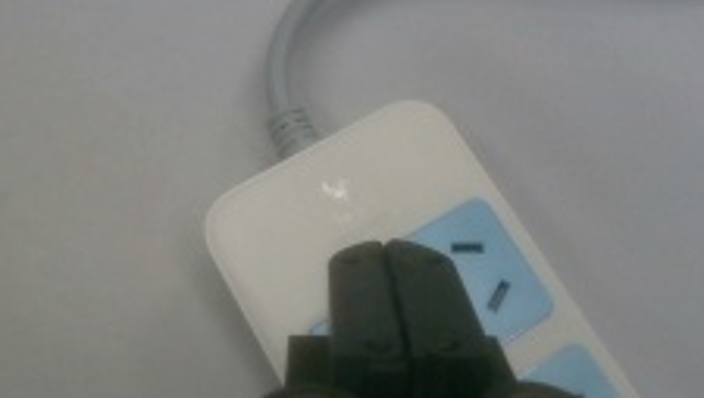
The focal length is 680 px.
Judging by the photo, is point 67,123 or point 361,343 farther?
point 67,123

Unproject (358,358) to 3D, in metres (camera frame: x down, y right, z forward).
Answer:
(0.019, 0.001, 0.082)

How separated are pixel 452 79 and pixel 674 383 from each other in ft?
0.355

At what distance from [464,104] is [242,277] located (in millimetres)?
92

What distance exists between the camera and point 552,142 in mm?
209

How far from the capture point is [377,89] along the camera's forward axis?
8.37 inches

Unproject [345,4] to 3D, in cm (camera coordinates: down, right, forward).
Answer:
(-6.2, -0.2, 22.2)

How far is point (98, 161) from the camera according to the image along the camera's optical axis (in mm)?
202

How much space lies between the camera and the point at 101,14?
219 millimetres

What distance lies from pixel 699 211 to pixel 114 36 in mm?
186

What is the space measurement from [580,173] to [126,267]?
0.445 feet

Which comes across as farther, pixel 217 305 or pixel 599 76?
pixel 599 76

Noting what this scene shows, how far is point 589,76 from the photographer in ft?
0.712

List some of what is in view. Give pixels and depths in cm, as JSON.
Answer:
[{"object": "strip", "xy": [336, 195], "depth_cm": 17.0}]

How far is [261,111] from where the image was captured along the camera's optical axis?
8.25 inches

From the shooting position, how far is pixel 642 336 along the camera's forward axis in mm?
190

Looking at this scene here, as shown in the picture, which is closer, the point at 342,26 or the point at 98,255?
the point at 98,255

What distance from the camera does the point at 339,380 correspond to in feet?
0.269
